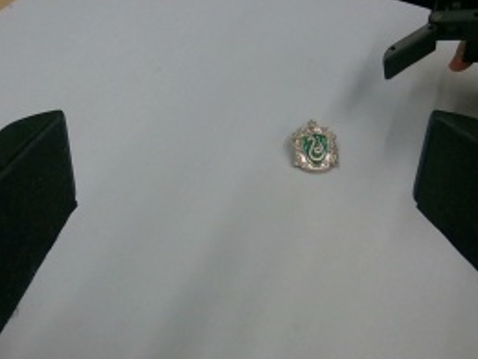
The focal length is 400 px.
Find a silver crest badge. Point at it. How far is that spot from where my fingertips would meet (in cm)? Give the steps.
Where the fingertips would meet: pixel (250, 154), depth: about 11.2 cm
Silver crest badge: pixel (313, 140), depth: about 29.1 cm
Forward = object depth - fingertip depth = 29.1 - 11.2 = 17.9 cm
Right of the fingertips: about 6.2 cm
Down from the fingertips: about -0.7 cm
Total distance = sqrt(forward^2 + right^2 + down^2) = sqrt(17.9^2 + 6.2^2 + (-0.7)^2) = 19.0 cm
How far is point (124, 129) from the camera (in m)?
0.311
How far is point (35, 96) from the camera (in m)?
0.329
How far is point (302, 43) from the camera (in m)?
0.376
